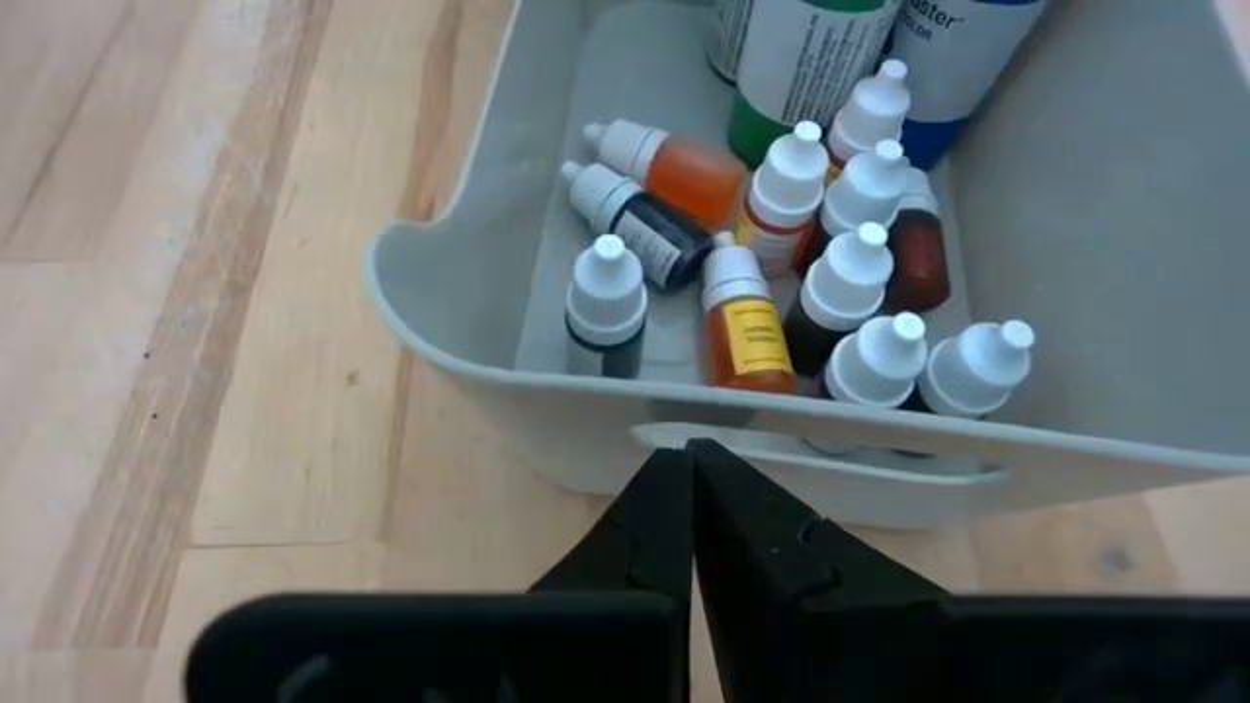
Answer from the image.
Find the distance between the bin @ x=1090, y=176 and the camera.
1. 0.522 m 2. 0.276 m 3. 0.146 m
3.
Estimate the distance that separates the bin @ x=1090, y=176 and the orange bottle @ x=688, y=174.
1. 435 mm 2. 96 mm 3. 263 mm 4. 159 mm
2.
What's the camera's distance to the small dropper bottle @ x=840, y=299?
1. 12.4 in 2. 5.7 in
2.
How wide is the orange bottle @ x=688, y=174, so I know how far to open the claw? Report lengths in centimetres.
1.7 cm
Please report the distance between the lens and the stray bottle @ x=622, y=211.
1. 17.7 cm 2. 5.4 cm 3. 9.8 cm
1.
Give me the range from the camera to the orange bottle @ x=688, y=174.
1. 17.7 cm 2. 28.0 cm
1.
